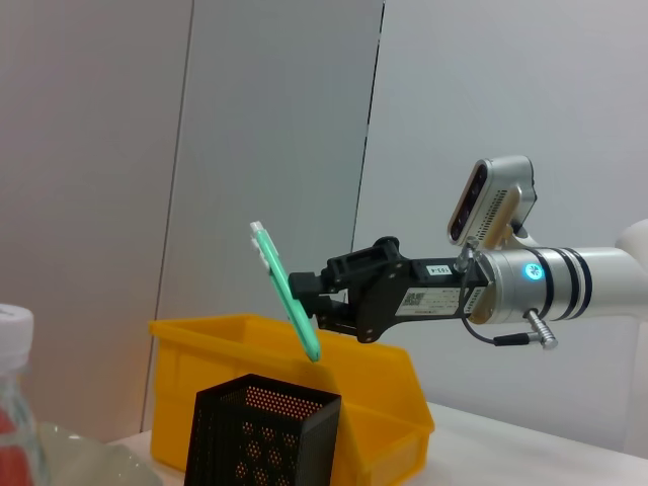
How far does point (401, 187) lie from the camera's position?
0.929m

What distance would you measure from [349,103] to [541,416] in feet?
1.665

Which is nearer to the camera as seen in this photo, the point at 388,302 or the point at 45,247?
the point at 388,302

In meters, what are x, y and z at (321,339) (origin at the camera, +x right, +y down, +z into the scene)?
(0.005, 0.091, 0.596)

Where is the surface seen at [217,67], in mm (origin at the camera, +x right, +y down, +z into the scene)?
(-102, -184, 636)

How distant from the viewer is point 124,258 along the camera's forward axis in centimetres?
55.8

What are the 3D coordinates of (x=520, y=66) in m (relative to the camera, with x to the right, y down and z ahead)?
(0.282, -0.248, 0.858)

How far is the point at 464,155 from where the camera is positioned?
88.9cm

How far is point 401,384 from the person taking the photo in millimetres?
552

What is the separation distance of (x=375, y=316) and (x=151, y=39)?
1.057 feet

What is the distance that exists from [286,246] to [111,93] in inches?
12.88

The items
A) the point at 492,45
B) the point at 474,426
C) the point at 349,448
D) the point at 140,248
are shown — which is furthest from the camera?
the point at 492,45

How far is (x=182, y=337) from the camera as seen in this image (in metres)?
0.515

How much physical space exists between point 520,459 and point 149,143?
513mm

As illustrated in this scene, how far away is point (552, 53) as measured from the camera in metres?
0.841

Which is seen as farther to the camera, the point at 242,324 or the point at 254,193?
the point at 254,193

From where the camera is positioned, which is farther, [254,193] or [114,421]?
[254,193]

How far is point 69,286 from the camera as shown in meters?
0.511

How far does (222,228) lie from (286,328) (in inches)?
5.38

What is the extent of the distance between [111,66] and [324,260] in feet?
1.461

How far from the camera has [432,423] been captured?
0.540 metres

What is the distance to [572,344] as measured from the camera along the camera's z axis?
32.26 inches

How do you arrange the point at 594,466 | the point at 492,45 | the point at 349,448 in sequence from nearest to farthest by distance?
the point at 349,448
the point at 594,466
the point at 492,45
